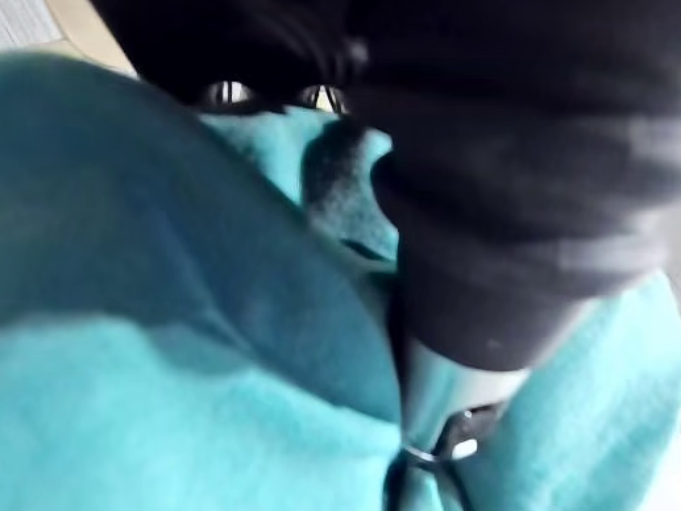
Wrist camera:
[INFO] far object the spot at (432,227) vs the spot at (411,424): spot at (411,424)
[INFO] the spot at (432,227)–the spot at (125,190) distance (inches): 2.5
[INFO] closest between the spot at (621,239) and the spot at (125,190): spot at (621,239)
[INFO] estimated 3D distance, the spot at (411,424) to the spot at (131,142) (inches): 3.4
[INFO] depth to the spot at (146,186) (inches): 3.4
